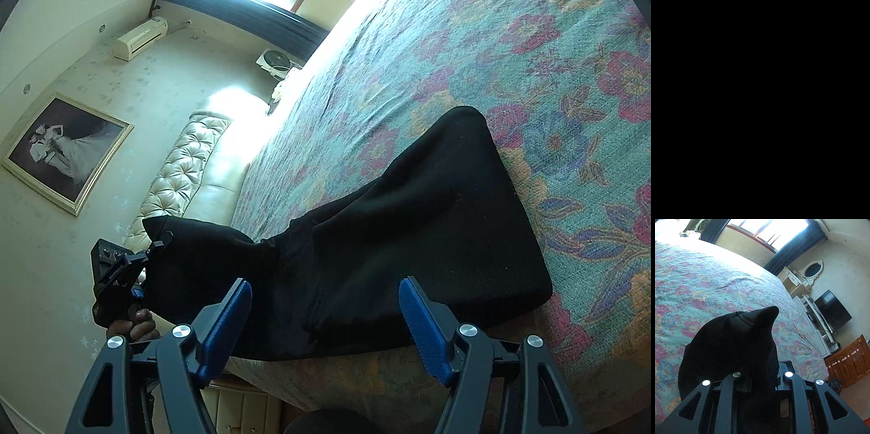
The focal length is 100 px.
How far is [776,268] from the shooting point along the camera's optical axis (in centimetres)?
283.3

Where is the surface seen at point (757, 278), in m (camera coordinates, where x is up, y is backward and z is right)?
(0.474, -0.921, -0.053)

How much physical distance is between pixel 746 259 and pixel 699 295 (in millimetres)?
1159

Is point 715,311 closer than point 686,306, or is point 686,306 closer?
point 686,306

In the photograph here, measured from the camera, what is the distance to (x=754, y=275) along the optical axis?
93.4cm

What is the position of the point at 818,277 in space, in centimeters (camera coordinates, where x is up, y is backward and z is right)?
(135.6, -224.7, 153.4)

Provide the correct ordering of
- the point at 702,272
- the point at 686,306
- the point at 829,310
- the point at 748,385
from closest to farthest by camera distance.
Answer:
the point at 748,385 → the point at 686,306 → the point at 702,272 → the point at 829,310

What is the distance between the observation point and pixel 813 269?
7.875 feet

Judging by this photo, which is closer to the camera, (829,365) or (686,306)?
(686,306)

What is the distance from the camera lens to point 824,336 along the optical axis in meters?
1.583

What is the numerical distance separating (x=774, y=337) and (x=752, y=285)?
47.0cm

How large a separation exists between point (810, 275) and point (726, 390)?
3237 mm

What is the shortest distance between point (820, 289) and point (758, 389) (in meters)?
2.757

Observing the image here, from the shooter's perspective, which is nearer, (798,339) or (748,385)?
(748,385)

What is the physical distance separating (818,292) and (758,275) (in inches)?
75.34

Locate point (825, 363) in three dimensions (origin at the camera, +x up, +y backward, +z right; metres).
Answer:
(-0.621, -1.396, 1.082)

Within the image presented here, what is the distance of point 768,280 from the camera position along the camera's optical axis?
112.6 cm

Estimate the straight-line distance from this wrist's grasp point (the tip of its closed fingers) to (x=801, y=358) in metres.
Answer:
0.532

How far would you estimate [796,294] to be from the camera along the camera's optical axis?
2372 mm

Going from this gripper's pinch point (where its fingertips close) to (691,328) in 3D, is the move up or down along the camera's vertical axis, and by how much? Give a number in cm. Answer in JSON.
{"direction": "up", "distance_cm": 3.4}

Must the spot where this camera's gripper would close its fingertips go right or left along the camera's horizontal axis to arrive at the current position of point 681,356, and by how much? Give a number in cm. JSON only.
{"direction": "left", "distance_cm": 21.9}

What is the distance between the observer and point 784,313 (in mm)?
809

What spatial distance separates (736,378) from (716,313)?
0.351 meters

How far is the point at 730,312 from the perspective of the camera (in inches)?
16.56

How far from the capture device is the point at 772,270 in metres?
2.869

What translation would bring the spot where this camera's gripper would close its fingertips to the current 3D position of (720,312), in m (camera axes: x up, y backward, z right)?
(0.096, -0.253, -0.172)

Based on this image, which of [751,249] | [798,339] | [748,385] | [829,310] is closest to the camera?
[748,385]
